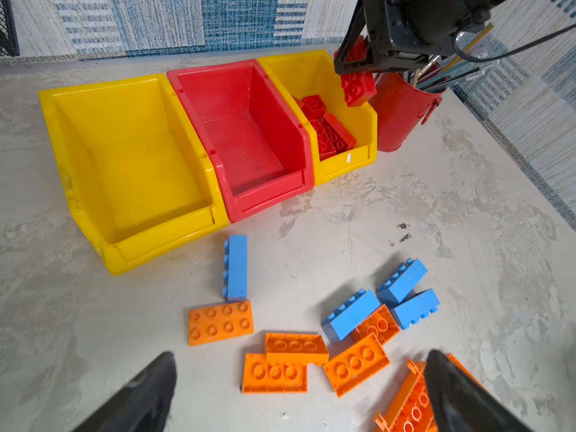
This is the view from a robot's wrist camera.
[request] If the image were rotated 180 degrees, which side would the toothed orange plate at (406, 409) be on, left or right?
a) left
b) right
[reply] a) left
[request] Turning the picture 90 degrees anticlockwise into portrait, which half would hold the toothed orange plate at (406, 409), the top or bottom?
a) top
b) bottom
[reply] a) top
